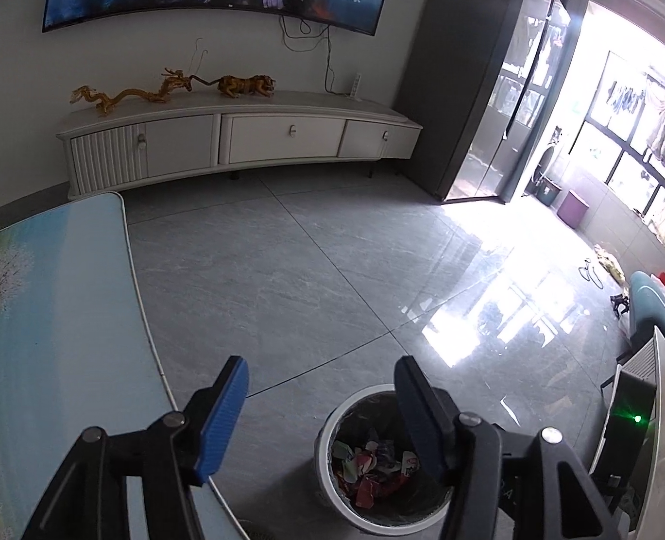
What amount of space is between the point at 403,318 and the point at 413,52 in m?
1.656

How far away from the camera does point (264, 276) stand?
0.925 meters

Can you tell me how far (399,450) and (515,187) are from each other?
2338mm

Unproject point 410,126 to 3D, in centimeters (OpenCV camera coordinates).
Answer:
(45.2, -83.2, 154.0)

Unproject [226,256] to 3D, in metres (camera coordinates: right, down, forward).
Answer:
(-0.352, -0.046, 0.946)

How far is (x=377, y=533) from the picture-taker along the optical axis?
269 millimetres

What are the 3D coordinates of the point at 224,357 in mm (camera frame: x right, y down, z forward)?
(-271, 217, 690)

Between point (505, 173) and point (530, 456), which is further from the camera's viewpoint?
point (505, 173)

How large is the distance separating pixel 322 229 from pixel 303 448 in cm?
83.1

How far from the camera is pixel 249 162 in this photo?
1197 mm

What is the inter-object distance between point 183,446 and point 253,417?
0.616 m

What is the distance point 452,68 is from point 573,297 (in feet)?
5.162

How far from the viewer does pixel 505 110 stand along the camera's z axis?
1381 mm

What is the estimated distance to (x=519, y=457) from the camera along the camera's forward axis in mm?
61

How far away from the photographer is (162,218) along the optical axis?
3.307 feet

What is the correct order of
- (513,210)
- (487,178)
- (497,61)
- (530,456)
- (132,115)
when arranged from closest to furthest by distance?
(530,456) < (132,115) < (497,61) < (487,178) < (513,210)

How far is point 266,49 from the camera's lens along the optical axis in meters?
1.084

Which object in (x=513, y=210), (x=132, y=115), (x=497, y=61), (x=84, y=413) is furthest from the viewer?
(x=513, y=210)

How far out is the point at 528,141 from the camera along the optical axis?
181.0cm

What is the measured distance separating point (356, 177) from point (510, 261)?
1004 mm

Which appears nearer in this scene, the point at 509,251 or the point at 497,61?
the point at 497,61

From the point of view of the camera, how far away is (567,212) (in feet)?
8.531
